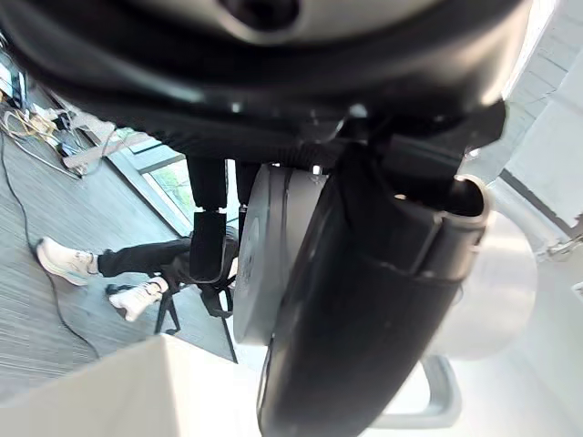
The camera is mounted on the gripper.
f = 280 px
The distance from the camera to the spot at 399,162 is 2.3 inches.
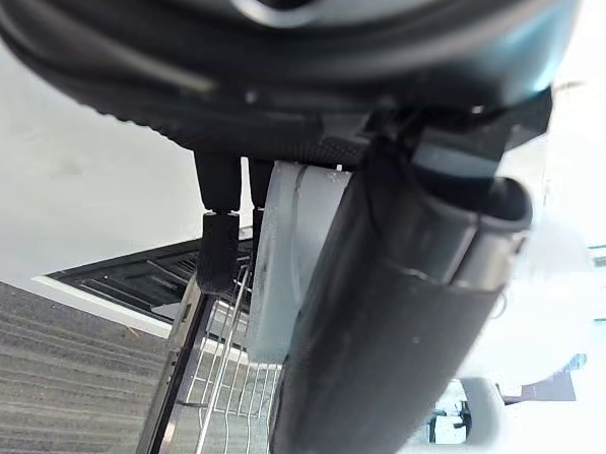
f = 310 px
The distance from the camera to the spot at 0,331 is 22.0 inches.
